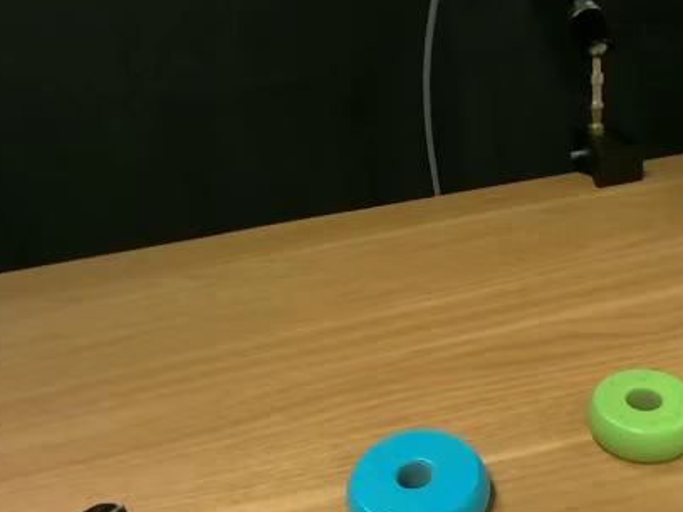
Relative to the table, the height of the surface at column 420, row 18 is 5.8 inches.
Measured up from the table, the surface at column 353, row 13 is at 6.2 inches.
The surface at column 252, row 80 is 4.4 inches above the table.
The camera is 8.9 inches above the table.
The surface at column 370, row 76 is 3.9 inches above the table.
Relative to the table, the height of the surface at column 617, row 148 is 1.3 inches.
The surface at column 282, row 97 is 3.6 inches above the table.
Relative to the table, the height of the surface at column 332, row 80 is 4.0 inches.
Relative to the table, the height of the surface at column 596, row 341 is 0.0 inches.
